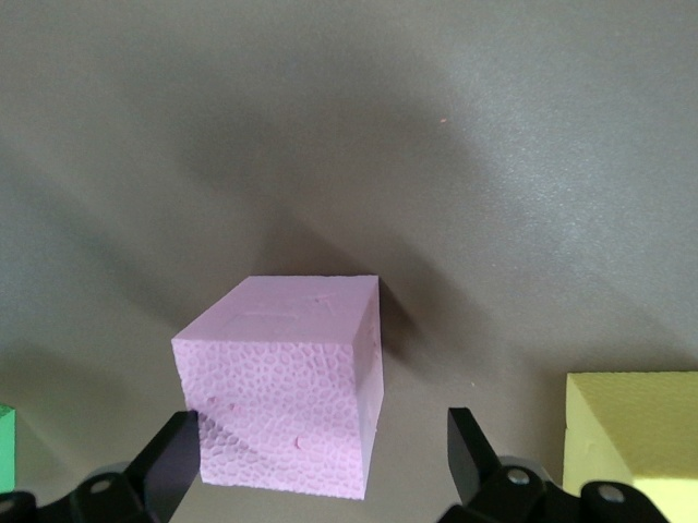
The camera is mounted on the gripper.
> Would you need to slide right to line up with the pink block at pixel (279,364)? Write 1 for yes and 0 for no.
0
